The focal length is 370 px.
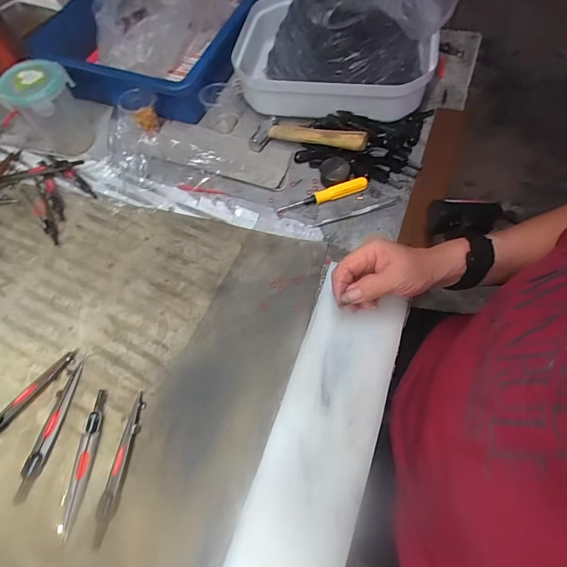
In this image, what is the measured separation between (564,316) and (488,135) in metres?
1.374

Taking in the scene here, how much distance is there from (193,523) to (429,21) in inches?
24.16

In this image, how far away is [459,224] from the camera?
0.384 metres

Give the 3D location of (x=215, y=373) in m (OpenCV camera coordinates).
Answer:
(-0.072, 0.095, 0.393)

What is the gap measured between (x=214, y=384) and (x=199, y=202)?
24.4 cm

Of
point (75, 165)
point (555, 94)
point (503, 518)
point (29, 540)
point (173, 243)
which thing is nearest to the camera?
point (503, 518)

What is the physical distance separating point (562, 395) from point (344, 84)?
41.5 cm

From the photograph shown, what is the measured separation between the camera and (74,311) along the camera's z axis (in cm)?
44.1

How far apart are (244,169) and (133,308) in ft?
0.771

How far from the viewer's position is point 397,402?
46.0cm

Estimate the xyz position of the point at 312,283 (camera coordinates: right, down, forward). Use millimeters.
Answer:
(33, 0, 428)

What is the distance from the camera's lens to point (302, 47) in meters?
0.474

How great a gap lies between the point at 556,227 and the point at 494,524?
0.285 meters

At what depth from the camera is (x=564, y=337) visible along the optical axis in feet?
0.773

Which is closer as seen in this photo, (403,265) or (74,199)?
(403,265)

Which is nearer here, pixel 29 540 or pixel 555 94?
pixel 29 540

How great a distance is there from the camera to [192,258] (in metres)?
0.460

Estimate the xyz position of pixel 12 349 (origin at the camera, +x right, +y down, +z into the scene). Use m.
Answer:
(-0.307, 0.075, 0.423)

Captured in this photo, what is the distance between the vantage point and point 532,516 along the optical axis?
201mm

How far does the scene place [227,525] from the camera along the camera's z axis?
32.9 cm

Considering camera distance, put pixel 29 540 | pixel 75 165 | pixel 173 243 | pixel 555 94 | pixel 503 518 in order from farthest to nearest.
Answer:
pixel 555 94 > pixel 75 165 > pixel 173 243 > pixel 29 540 > pixel 503 518

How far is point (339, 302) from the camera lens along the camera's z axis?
35.5 centimetres

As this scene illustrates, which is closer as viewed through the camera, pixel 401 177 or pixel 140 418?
pixel 140 418
